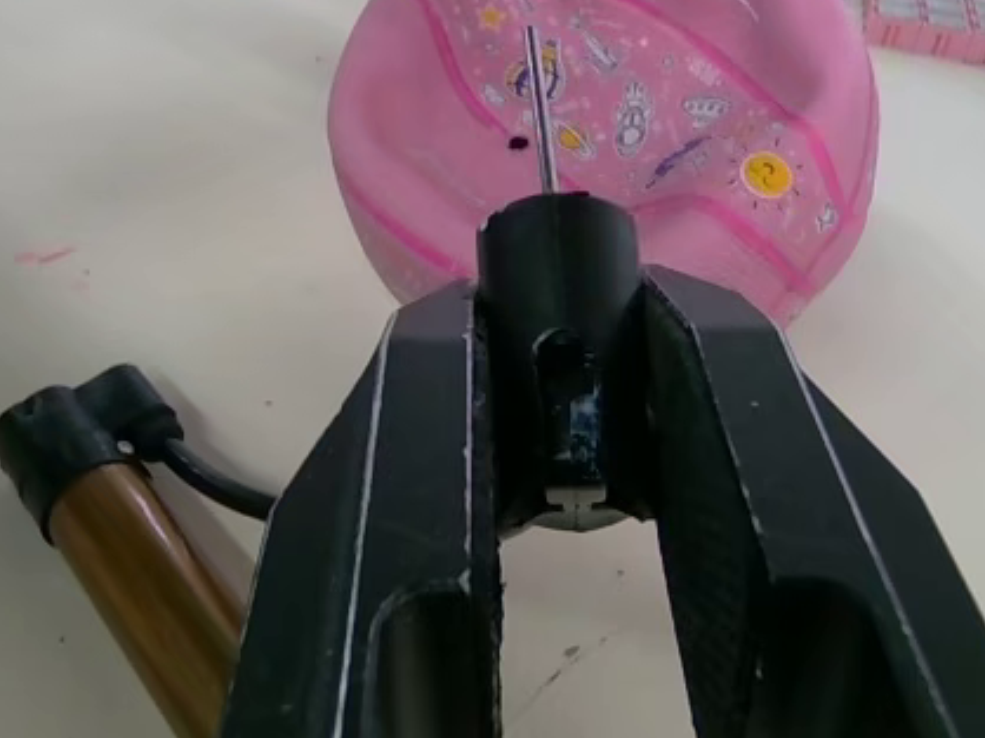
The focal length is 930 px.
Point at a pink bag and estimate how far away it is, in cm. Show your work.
Location: (705, 62)
Endpoints: (336, 79), (877, 112)
Size in pixels = sqrt((877 - 336)^2 + (112 - 79)^2) = 542 px
Actual size ≈ 15.7 cm
Depth = focal length * actual size / size in pixels = 930 * 15.7 / 542 = 26.9 cm
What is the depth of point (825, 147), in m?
0.237
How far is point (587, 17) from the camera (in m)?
0.295
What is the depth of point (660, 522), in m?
0.084
